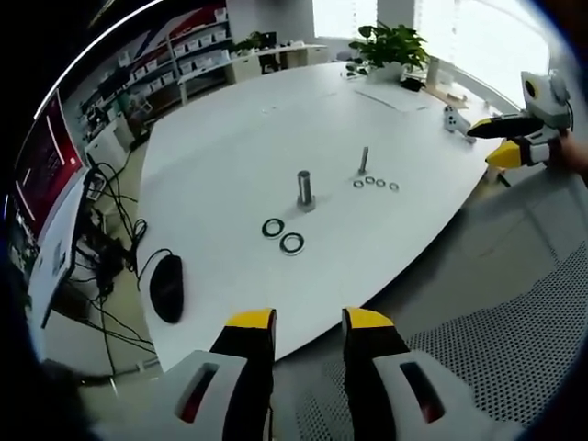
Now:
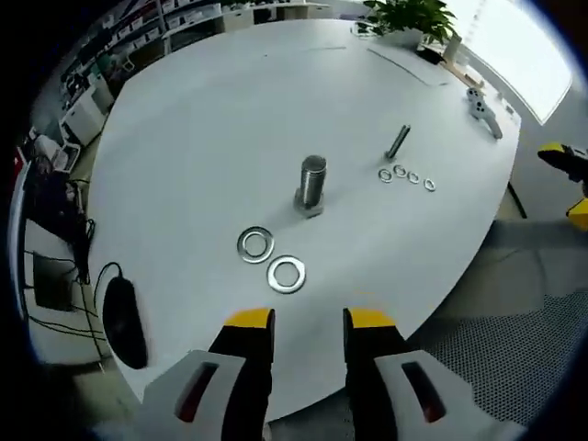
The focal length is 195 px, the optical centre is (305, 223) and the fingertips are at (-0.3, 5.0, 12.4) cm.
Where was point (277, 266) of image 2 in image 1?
[287, 239]
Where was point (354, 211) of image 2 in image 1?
[336, 207]
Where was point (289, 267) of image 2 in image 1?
[295, 240]
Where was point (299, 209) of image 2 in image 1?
[301, 206]
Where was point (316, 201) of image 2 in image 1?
[309, 200]
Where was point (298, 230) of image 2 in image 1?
[300, 219]
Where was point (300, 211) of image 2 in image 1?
[301, 208]
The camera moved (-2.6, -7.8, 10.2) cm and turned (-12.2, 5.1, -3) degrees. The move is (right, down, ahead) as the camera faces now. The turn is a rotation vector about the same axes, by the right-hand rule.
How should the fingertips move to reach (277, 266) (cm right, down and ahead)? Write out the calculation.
Match in image 1: (287, 239)
Lens distortion: small
Corrected for the turn = (287, 239) rotated by (12.2, -5.1, 3) degrees = (269, 196)
Shift in y = 196 - 266 = -70 px
Pixels from centre = 196 - 223 = -27 px
Depth = (focal length * move down - pixels from centre * move ahead) / shift = (195 * (-7.8) - (-27) * 10.2) / (-70) = (-1521 - (-275.4)) / (-70) = -1245.6 / (-70) = 17.8 cm
Right of the camera = (x - centre x) * depth / focal length = (277 - 305) * 17.8 / 195 = -2.6 cm
Down from the camera = (y - centre y) * depth / focal length = (266 - 223) * 17.8 / 195 = 3.9 cm
Offset = (right, down, depth) - fingertips = (-2.6, 3.9, 17.8) - (-0.3, 5.0, 12.4) = (-2.3, -1.1, 5.4) cm
Would closing now pinch that exact spot? no
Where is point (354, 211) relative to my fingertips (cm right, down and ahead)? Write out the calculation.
Match in image 1: (336, 207)
Lens distortion: small
Corrected for the turn = (336, 207) rotated by (12.2, -5.1, 3) degrees = (321, 165)
Shift in y = 165 - 211 = -46 px
Pixels from centre = 165 - 223 = -58 px
Depth = (focal length * move down - pixels from centre * move ahead) / shift = (195 * (-7.8) - (-58) * 10.2) / (-46) = (-1521 - (-591.6)) / (-46) = -929.4 / (-46) = 20.2 cm
Right of the camera = (x - centre x) * depth / focal length = (354 - 305) * 20.2 / 195 = 5.1 cm
Down from the camera = (y - centre y) * depth / focal length = (211 - 223) * 20.2 / 195 = -1.2 cm
Offset = (right, down, depth) - fingertips = (5.1, -1.2, 20.2) - (-0.3, 5.0, 12.4) = (5.4, -6.2, 7.8) cm
Would closing now pinch that exact spot? no
